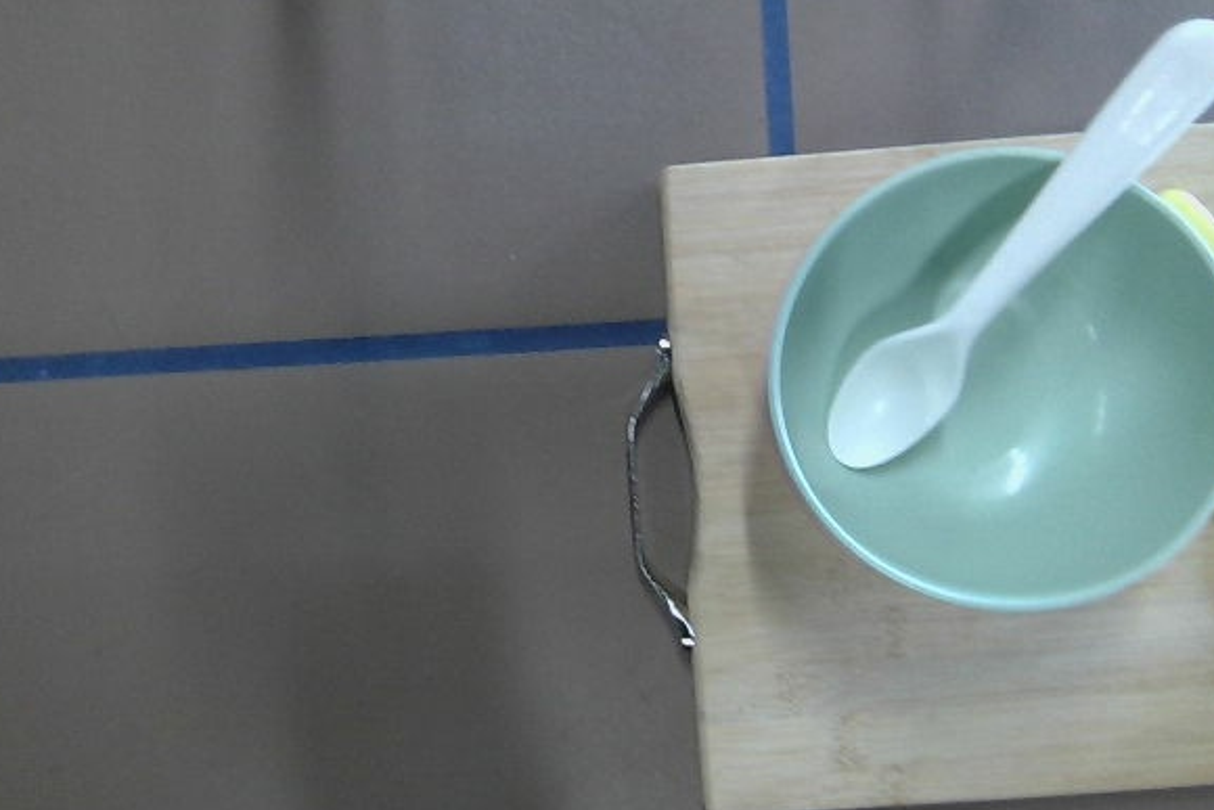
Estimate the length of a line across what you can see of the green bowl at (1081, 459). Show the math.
Real span ≈ 13.4 cm
Edges: (1004, 149), (1004, 608)
Apparent span = 608 - 149 = 459 px
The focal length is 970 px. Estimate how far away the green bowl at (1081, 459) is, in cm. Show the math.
Distance = focal length * real span / apparent span = 970 * 13.4 / 459 = 28.3 cm
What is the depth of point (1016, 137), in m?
0.37
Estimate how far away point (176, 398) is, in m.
0.37
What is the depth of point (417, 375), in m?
0.37
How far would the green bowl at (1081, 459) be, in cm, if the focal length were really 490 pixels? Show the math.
Distance = focal length * real span / apparent span = 490 * 13.4 / 459 = 14.3 cm
